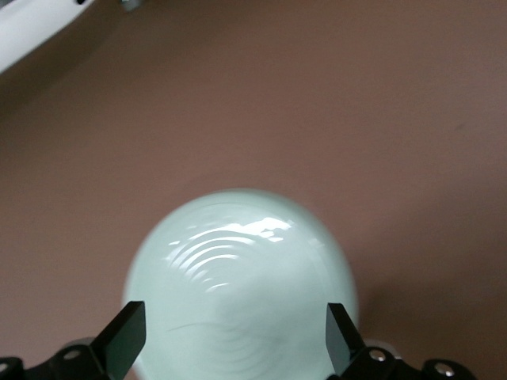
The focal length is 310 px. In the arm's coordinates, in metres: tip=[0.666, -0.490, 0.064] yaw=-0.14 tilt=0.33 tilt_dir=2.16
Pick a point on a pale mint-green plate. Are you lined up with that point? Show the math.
Pale mint-green plate: pixel (236, 276)
Where the gripper would land: (261, 291)
Gap right in the image ≈ -0.019 m
Gap up in the image ≈ 0.011 m
Image right, in the arm's axes = (cos(yaw), sin(yaw)) = (cos(-0.14), sin(-0.14)) = (0.990, -0.140)
Image up, in the arm's axes = (-sin(yaw), cos(yaw)) = (0.140, 0.990)
Move = gap right · image right + gap up · image up = -0.019 · (0.990, -0.140) + 0.011 · (0.140, 0.990) = (-0.017, 0.014) m
New position = tip + move = (0.666, -0.490) + (-0.017, 0.014) = (0.649, -0.476) m
Distance to move = √((-0.017)² + 0.014²) = 0.022 m
Lined up (within 0.02 m)? 0.022 ≥ 0.02, so no
